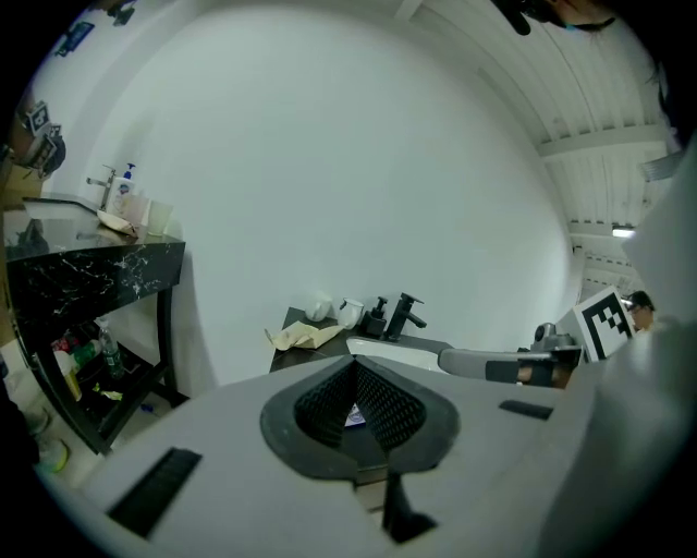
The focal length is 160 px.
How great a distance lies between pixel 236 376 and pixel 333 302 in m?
0.506

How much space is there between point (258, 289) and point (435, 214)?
28.15 inches

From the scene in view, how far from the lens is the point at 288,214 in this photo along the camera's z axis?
0.478 m

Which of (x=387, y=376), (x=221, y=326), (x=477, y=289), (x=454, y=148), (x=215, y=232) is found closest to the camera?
(x=387, y=376)

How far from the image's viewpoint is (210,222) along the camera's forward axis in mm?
418

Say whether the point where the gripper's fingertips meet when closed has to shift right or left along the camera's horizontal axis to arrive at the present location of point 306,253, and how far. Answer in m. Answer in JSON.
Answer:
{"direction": "left", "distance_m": 0.147}

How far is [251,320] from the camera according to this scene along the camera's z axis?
50.8cm

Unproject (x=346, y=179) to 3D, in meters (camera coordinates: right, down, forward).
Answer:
(-0.010, -0.324, 0.500)

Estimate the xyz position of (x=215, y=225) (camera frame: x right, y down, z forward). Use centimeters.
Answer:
(-42.8, -16.4, 42.4)

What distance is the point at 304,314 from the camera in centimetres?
51.7

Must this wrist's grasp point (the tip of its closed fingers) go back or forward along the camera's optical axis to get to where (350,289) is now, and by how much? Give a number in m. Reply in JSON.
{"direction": "forward", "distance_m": 0.461}

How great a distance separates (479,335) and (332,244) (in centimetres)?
100.6

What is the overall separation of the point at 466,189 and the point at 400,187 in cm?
37.6

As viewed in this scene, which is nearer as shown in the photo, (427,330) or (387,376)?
(387,376)

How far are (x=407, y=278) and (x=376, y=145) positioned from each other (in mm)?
514

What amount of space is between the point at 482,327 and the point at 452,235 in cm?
62.9

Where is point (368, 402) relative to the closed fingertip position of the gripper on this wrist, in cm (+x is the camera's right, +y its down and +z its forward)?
(0.3, 1.9, -3.0)

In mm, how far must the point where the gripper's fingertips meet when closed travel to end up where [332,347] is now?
315

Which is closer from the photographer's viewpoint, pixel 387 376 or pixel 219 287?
pixel 387 376

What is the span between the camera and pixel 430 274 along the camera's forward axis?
2.103ft

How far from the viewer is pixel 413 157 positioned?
1.764ft

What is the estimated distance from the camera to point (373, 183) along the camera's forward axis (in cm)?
52.3

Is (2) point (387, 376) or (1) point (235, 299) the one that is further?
(1) point (235, 299)

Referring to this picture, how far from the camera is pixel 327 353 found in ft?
1.165

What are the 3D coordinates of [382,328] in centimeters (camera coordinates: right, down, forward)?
(11.7, 18.6, 56.6)

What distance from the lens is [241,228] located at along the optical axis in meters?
0.449

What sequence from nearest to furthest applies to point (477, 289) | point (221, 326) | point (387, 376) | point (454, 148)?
1. point (387, 376)
2. point (221, 326)
3. point (454, 148)
4. point (477, 289)
